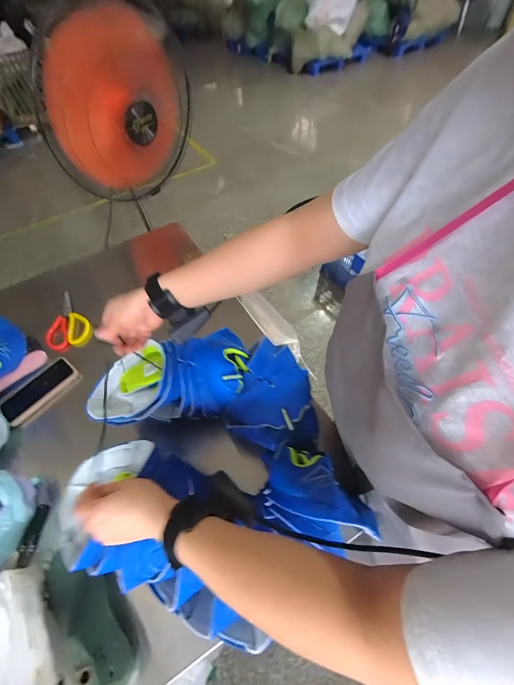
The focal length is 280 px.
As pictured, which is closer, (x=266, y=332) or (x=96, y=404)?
(x=96, y=404)

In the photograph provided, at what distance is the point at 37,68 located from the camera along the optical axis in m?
0.69

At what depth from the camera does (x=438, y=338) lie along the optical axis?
0.19 m

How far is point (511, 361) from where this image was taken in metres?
0.15

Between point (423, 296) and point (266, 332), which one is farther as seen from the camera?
point (266, 332)

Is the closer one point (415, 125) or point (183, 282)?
point (415, 125)

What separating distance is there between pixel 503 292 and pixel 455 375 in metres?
0.05

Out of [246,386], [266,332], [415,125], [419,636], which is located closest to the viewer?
[419,636]

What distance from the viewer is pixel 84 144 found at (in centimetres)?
104.6

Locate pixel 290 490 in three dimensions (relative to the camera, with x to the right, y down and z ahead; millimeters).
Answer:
(43, 190, 363)

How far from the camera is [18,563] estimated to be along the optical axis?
45.5cm

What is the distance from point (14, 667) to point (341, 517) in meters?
0.42

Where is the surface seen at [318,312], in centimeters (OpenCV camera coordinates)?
(36.8, -18.1, 170.2)

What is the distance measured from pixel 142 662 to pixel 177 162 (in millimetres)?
1360

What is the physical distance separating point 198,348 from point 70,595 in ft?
1.40

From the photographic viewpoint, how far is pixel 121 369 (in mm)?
547

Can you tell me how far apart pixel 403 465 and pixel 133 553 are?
0.34 m

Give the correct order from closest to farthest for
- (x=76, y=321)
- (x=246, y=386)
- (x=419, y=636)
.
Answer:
(x=419, y=636), (x=246, y=386), (x=76, y=321)

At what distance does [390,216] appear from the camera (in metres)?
0.25

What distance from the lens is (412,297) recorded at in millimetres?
211

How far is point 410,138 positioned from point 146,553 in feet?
1.67

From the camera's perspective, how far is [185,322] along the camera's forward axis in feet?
1.40

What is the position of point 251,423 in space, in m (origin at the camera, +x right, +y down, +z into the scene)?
(-0.009, 0.126, 0.440)
